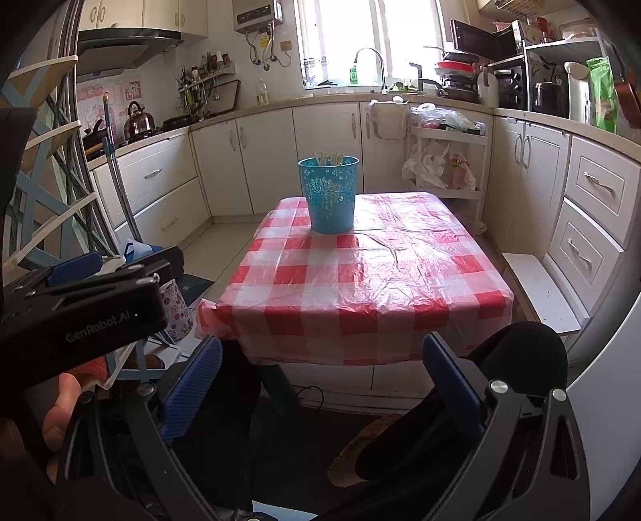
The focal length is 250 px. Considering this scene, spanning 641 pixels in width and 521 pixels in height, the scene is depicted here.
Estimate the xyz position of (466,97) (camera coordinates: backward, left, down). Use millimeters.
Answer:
(-909, -770, -911)

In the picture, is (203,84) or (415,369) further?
(203,84)

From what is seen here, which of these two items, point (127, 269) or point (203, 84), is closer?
point (127, 269)

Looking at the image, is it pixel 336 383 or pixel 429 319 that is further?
pixel 336 383

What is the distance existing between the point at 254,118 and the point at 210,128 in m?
0.336

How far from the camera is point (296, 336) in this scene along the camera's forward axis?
1.225 feet

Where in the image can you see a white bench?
[541,293]

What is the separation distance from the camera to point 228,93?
1.497 metres

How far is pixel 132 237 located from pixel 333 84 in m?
1.682

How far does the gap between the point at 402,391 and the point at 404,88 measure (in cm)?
144.0

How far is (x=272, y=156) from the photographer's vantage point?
135.4 cm

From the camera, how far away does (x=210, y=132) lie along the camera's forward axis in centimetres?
130.6

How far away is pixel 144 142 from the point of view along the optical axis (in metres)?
0.964

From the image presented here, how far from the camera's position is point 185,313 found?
87.7 centimetres

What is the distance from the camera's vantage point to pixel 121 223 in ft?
3.069

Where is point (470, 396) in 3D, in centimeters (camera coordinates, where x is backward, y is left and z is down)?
(-6.5, -5.1, 4.4)

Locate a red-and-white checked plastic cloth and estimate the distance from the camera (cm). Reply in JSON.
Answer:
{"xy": [360, 281], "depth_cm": 40.6}

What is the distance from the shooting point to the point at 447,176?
42.08 inches

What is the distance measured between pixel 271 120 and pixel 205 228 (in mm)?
925
